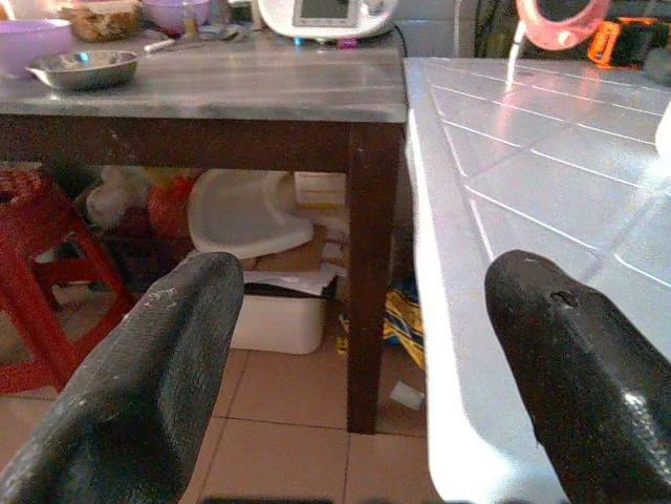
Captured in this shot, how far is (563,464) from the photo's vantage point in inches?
2.83

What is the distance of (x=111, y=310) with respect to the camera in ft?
3.38

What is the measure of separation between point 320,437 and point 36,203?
2.464 ft

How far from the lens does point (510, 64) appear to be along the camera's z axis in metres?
0.69

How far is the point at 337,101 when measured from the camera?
0.49 metres

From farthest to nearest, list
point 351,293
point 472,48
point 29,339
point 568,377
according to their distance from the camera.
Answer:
point 472,48, point 29,339, point 351,293, point 568,377

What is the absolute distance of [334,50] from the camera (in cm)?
76.4

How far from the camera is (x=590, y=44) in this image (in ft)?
2.25

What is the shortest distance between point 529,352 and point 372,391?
2.599ft

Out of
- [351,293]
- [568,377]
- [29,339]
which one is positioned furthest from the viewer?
[29,339]

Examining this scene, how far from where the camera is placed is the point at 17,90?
0.55 meters

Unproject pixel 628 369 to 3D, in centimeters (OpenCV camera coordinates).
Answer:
(4.1, 1.7, 6.0)

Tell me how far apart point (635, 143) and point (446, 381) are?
343 millimetres

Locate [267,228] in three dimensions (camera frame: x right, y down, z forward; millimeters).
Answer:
(-169, -56, 1021)

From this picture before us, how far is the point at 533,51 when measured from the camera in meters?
0.72

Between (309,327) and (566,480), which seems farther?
(309,327)

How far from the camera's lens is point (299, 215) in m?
1.06

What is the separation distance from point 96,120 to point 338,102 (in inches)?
11.83

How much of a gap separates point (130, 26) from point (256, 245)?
520mm

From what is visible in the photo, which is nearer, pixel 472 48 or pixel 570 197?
pixel 570 197

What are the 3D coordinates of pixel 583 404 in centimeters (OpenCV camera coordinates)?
(3.8, 2.3, 6.5)

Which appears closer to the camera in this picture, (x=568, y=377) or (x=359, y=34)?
(x=568, y=377)

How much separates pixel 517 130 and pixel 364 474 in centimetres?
71.8
